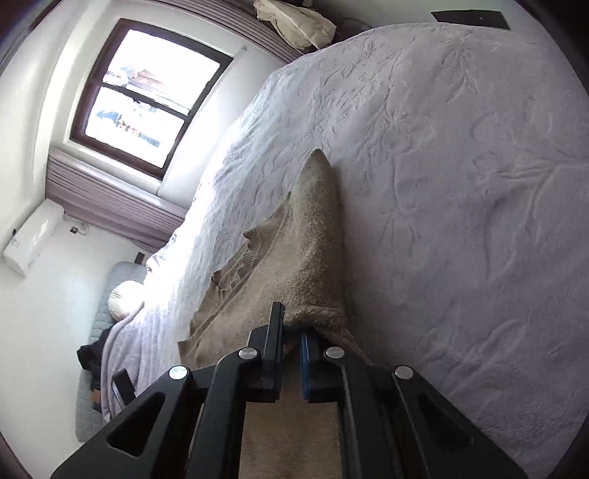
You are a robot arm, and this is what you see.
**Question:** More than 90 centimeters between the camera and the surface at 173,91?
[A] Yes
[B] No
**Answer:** A

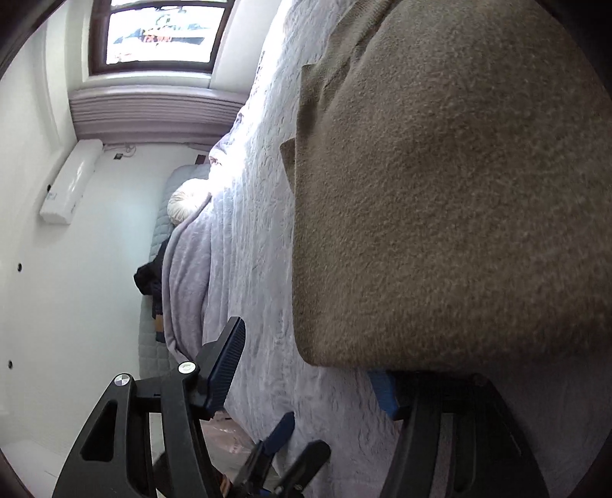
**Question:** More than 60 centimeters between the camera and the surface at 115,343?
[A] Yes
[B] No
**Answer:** A

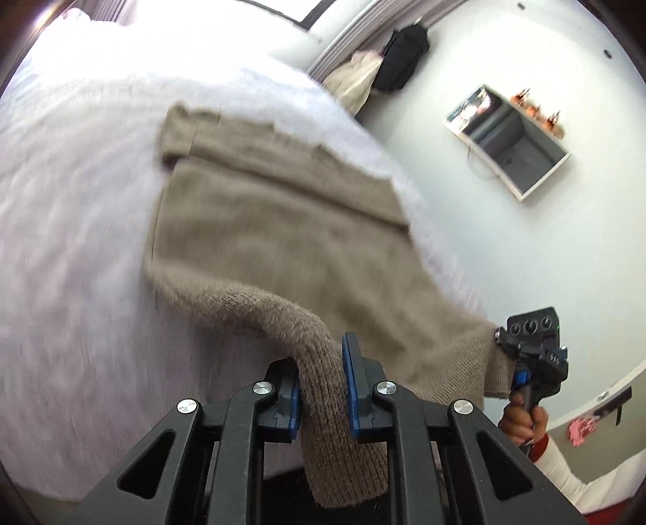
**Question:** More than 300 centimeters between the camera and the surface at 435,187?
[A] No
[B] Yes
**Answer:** A

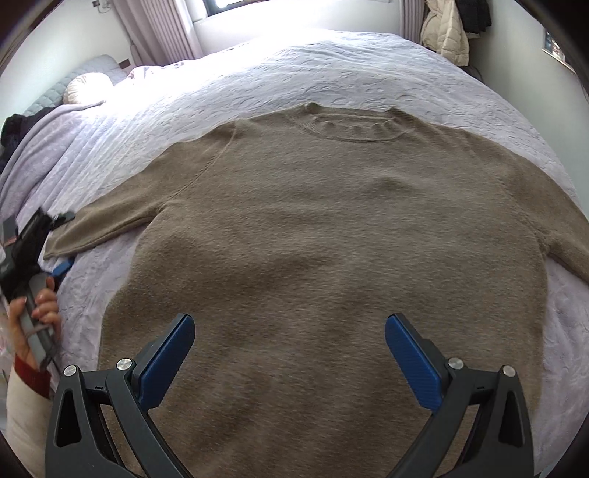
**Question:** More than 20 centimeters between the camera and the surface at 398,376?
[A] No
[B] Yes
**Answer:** A

